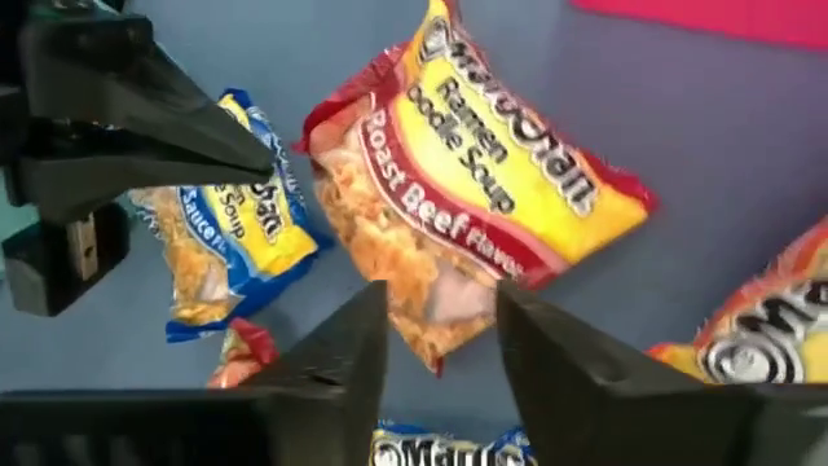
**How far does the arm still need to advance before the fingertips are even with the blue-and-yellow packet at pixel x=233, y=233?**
11.7 centimetres

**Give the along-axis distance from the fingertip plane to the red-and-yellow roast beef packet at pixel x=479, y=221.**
4.9 centimetres

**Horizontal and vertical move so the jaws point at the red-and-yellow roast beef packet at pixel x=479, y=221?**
1.5 centimetres right / 0.5 centimetres up

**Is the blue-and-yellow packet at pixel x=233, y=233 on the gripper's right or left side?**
Left

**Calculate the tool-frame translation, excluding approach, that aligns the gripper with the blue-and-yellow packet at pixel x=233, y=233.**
10.7 centimetres left / 2.6 centimetres down

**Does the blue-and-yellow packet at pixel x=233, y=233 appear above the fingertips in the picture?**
Yes

